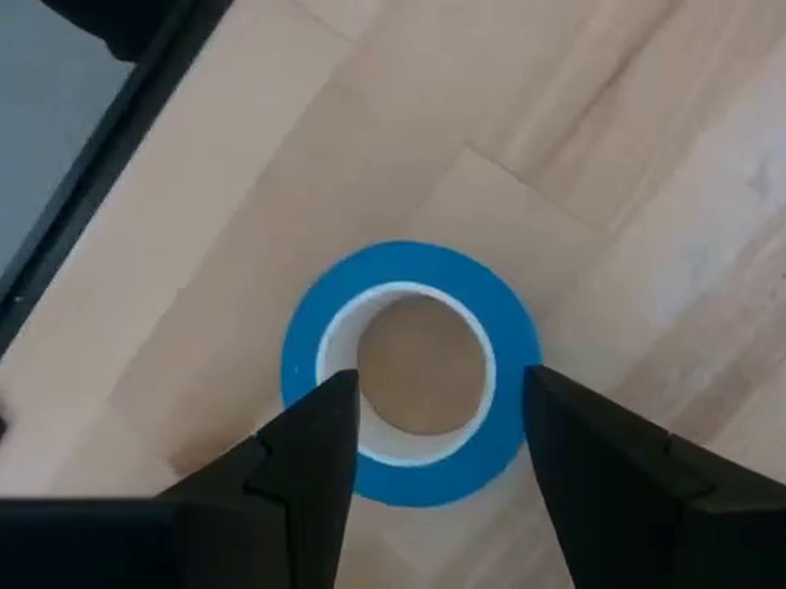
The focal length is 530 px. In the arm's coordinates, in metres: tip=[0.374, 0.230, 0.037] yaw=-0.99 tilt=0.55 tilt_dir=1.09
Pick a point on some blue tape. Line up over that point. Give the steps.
Blue tape: at (436, 483)
Where the gripper would land: (462, 378)
Gap right in the picture ≈ -0.004 m
Gap up in the picture ≈ -0.025 m
Picture right, in the arm's axes = (cos(yaw), sin(yaw)) = (cos(-0.99), sin(-0.99)) = (0.549, -0.836)
Picture up, in the arm's axes = (-sin(yaw), cos(yaw)) = (0.836, 0.549)
Move = gap right × picture right + gap up × picture up = -0.004 × (0.549, -0.836) + (-0.025) × (0.836, 0.549) = (-0.023, -0.010) m
New position = tip + move = (0.374, 0.230) + (-0.023, -0.010) = (0.351, 0.220) m
Length of the move = √((-0.023)² + (-0.010)²) = 0.025 m
Lined up before the move (within 0.02 m)? 0.025 ≥ 0.02, so no
